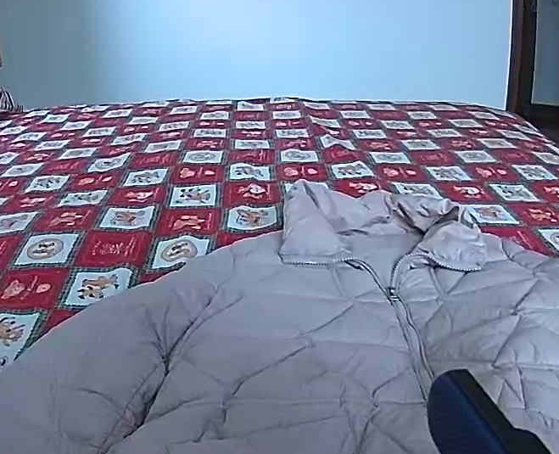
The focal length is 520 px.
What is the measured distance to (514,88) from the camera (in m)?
2.42

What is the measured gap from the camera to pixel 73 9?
217.6 cm

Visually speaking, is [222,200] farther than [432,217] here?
Yes

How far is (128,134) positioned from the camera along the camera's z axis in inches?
47.84

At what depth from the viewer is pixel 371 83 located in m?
2.40

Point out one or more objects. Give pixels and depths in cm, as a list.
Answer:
- bed (118, 182): 92.5 cm
- puffy jacket (288, 400): 37.4 cm

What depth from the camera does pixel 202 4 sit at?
87.40 inches

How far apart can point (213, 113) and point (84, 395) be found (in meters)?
1.11

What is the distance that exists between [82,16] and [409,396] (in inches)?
92.77

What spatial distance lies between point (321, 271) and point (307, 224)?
6.2 cm

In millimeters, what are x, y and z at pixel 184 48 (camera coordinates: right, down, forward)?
(-426, -828, 2298)

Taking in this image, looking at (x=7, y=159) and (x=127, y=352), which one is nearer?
(x=127, y=352)

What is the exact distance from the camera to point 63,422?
0.37 metres

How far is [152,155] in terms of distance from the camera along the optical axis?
3.405 ft

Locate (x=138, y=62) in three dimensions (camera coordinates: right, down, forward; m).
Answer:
(-0.648, -0.776, 2.305)

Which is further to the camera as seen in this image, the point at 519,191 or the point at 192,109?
the point at 192,109

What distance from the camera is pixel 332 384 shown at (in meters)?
0.39

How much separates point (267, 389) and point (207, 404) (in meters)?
0.05
